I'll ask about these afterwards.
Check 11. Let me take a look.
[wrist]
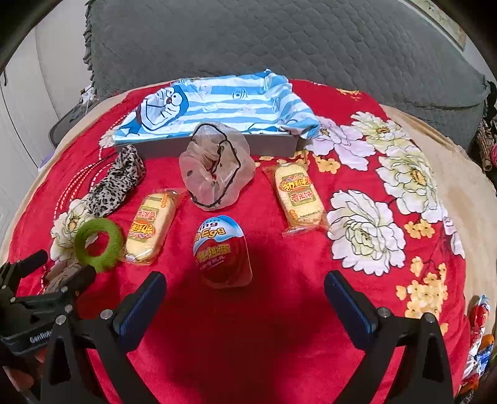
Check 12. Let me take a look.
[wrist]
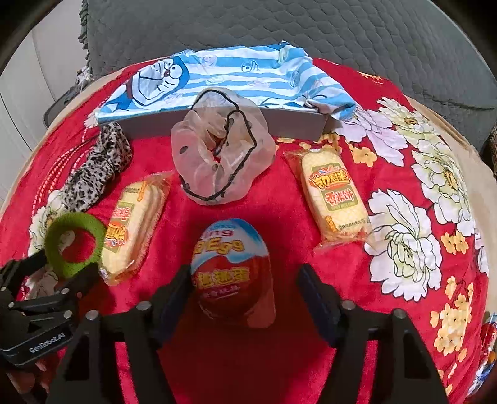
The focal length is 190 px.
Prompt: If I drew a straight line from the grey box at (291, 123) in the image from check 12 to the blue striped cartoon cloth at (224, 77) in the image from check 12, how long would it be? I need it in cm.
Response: About 20.1 centimeters

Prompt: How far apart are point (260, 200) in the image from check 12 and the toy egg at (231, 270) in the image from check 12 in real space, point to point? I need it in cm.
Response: About 7.5 centimeters

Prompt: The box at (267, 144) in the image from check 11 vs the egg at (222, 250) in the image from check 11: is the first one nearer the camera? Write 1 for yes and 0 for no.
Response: 0

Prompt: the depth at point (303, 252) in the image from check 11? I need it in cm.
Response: About 18.0 centimeters

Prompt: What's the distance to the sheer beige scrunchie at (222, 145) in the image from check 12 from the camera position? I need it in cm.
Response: About 15.1 centimeters

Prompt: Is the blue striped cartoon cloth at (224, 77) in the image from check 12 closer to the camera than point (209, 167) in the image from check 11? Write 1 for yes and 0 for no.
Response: 0

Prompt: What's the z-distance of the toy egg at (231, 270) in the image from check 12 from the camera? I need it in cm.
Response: About 9.3 centimeters

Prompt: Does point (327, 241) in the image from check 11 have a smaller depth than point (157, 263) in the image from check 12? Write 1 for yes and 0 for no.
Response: 0

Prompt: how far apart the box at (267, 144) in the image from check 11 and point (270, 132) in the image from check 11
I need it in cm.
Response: About 1.8 centimeters

